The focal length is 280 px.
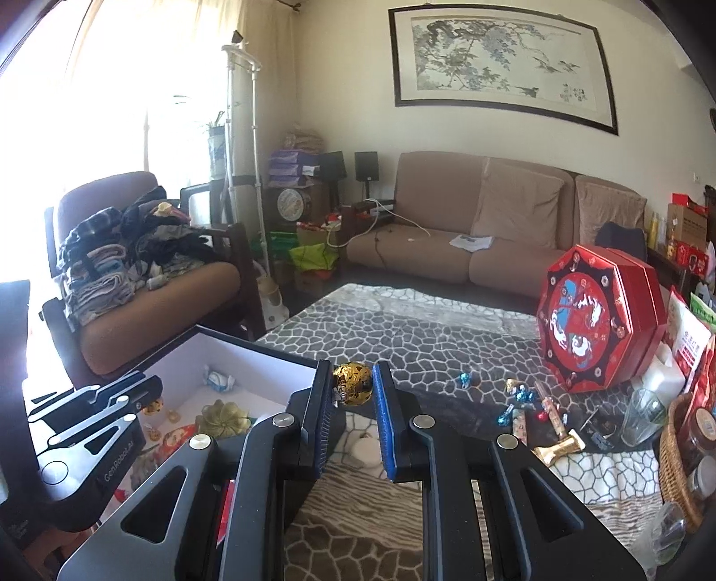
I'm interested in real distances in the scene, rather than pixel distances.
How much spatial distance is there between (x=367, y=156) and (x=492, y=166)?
34.44 inches

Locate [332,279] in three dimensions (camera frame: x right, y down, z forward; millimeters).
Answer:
(-112, -102, 1622)

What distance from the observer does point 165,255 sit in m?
0.879

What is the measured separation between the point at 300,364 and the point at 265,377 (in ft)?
0.280

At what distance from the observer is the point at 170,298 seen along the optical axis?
780mm

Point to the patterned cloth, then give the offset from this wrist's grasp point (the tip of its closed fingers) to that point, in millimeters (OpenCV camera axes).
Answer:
[402,330], offset (115, 42, 486)

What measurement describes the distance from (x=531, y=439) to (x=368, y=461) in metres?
0.251

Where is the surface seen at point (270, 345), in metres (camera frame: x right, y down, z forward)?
(-0.177, 0.108, 0.576)

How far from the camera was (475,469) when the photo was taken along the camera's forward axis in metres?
0.061

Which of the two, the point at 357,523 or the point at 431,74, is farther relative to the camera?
the point at 431,74

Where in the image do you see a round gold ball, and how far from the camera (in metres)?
[353, 383], 0.117 metres

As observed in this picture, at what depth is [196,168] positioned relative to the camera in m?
1.305

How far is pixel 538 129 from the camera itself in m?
1.267

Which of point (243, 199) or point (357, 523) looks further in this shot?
point (243, 199)

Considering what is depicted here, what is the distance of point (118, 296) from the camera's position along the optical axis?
2.202ft

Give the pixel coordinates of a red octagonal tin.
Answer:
[590,313]

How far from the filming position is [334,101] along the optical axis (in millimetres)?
1820

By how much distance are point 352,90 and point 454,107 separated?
817 millimetres

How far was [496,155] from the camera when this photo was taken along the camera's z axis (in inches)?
58.22

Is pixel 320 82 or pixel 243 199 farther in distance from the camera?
pixel 320 82
